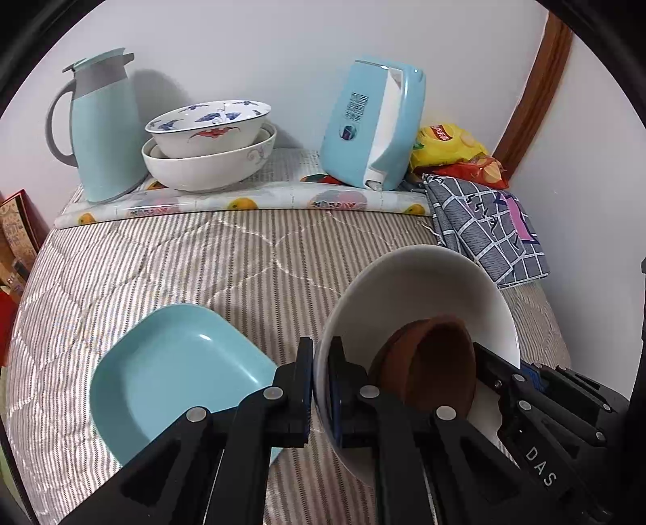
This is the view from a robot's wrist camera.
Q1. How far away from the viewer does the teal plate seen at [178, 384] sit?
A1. Roughly 16.4 cm.

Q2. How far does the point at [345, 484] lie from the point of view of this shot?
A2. The camera is 15.1 cm from the point at [345, 484].

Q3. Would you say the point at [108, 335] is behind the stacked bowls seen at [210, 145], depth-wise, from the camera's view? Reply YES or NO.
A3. NO.

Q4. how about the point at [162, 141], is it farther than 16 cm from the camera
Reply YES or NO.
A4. YES.

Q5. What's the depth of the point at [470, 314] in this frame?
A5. Close to 13.1 cm.

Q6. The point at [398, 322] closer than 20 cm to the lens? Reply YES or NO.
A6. YES.

